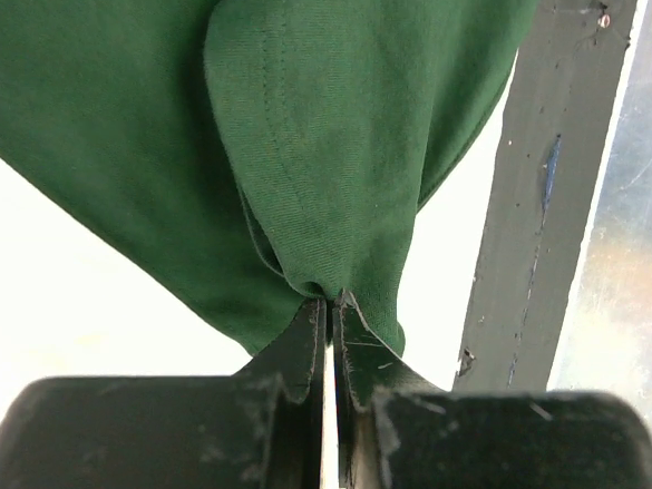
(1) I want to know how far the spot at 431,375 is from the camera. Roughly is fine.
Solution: The camera is 0.27 metres from the spot at 431,375.
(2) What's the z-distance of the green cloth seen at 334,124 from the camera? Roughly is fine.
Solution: 0.15 metres or so.
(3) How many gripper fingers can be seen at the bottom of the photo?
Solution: Two
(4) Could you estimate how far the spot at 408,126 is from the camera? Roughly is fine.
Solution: I'd estimate 0.17 metres.
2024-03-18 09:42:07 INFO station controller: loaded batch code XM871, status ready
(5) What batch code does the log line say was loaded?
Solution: The log line says batch code XM871 was loaded.
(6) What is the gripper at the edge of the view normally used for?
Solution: Grasping and holding objects
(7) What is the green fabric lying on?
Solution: A white surface
